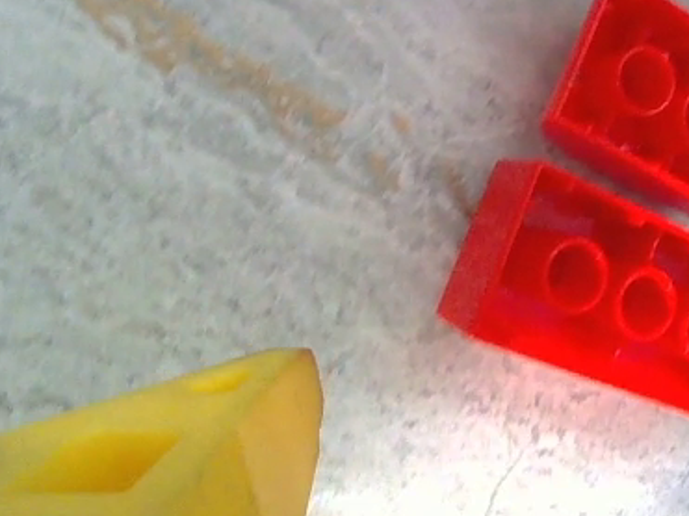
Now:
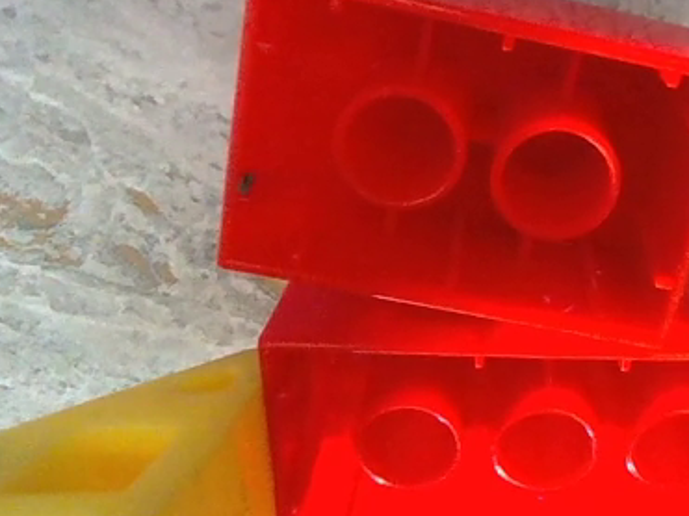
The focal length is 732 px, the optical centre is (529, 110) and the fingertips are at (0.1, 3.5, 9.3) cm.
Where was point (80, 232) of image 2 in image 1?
[347, 136]
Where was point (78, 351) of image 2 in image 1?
[299, 237]
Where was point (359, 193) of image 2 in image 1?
[625, 99]
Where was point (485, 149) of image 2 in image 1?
[681, 92]
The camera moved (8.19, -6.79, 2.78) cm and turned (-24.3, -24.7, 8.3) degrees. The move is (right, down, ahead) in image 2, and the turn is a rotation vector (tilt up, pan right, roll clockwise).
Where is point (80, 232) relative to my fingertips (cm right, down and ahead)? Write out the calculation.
Match in image 1: (347, 136)
Lens distortion: small
With the camera's turn undone = (347, 136) rotated by (24.3, 24.7, -8.3) degrees = (652, -188)
Disparity in x = 652 - 80 = 572 px
Pixels from centre = 652 - 529 = 123 px
Depth = (focal length * move right - pixels from centre * move ahead) / disparity = (732 * 8.19 - 123 * 2.78) / 572 = (5995.08 - 341.94) / 572 = 5653.14 / 572 = 9.9 cm
Right of the camera = (x - centre x) * depth / focal length = (80 - 529) * 9.9 / 732 = -6.1 cm
Down from the camera = (y - centre y) * depth / focal length = (232 - 110) * 9.9 / 732 = 1.6 cm
Offset = (right, down, depth) - fingertips = (-6.1, 1.6, 9.9) - (0.1, 3.5, 9.3) = (-6.2, -1.9, 0.6) cm
Between the fingers? no
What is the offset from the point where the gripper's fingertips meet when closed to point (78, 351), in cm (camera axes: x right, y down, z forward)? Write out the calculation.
Match in image 1: (299, 237)
Lens distortion: small
With the camera's turn undone = (299, 237) rotated by (24.3, 24.7, -8.3) degrees = (622, -73)
Disparity in x = 622 - 78 = 544 px
Pixels from centre = 622 - 529 = 93 px
Depth = (focal length * move right - pixels from centre * move ahead) / disparity = (732 * 8.19 - 93 * 2.78) / 544 = (5995.08 - 258.54) / 544 = 5736.54 / 544 = 10.5 cm
Right of the camera = (x - centre x) * depth / focal length = (78 - 529) * 10.5 / 732 = -6.5 cm
Down from the camera = (y - centre y) * depth / focal length = (351 - 110) * 10.5 / 732 = 3.5 cm
Offset = (right, down, depth) - fingertips = (-6.5, 3.5, 10.5) - (0.1, 3.5, 9.3) = (-6.6, 0.0, 1.2) cm
Between the fingers? no
